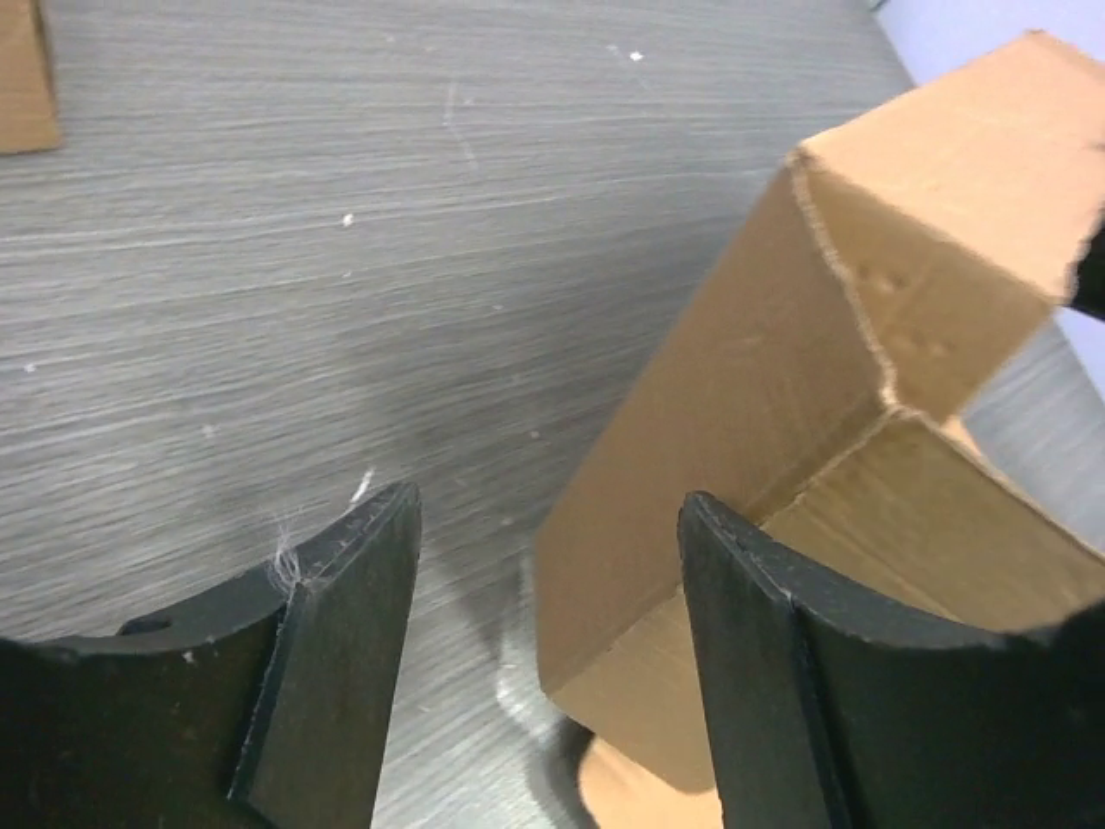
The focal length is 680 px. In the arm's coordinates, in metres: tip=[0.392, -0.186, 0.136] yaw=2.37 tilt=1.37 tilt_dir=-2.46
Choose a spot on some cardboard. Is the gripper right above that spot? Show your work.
Cardboard: pixel (910, 242)
Spot straight below the gripper: (386, 593)
Error right in the picture ~ 0.047 m
Error up in the picture ~ 0.040 m
Picture right, in the arm's axes = (cos(yaw), sin(yaw)) = (cos(2.37), sin(2.37)) = (-0.717, 0.697)
Picture up, in the arm's axes = (-sin(yaw), cos(yaw)) = (-0.697, -0.717)
Move = error right * picture right + error up * picture up = 0.047 * (-0.717, 0.697) + 0.040 * (-0.697, -0.717) = (-0.062, 0.004) m
Target = tip + move = (0.392, -0.186) + (-0.062, 0.004) = (0.330, -0.182) m
Length of the move = sqrt((-0.062)**2 + 0.004**2) = 0.062 m
Lined up (within 0.02 m)? 0.062 >= 0.02, so no
